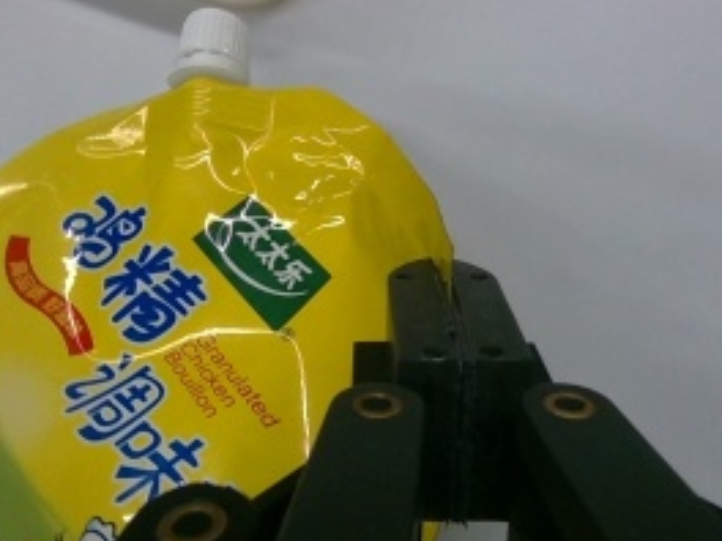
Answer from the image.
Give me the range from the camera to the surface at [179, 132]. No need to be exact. Its depth is about 16cm.
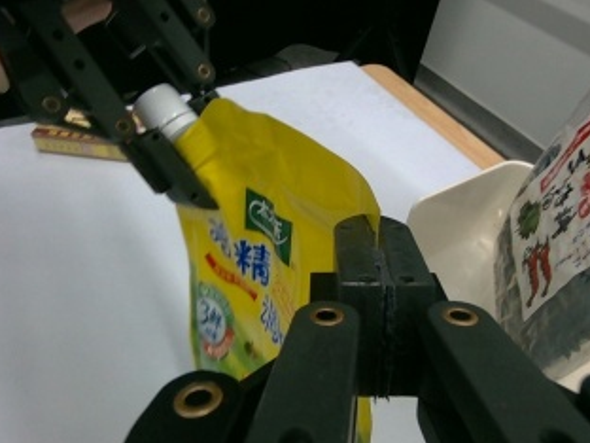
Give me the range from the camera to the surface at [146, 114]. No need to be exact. Its depth is about 17cm.
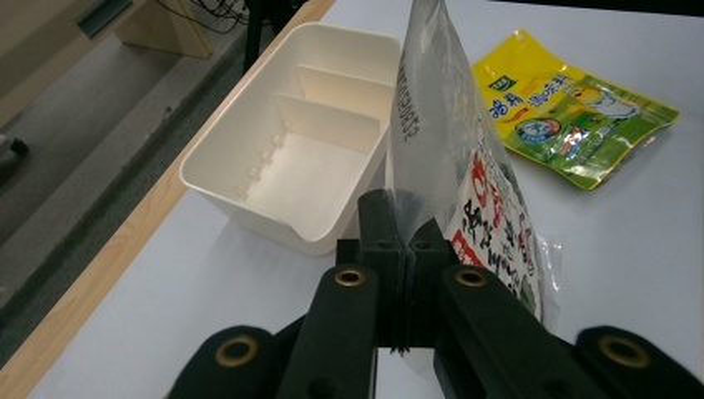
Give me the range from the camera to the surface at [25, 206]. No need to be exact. Its depth is about 132cm.
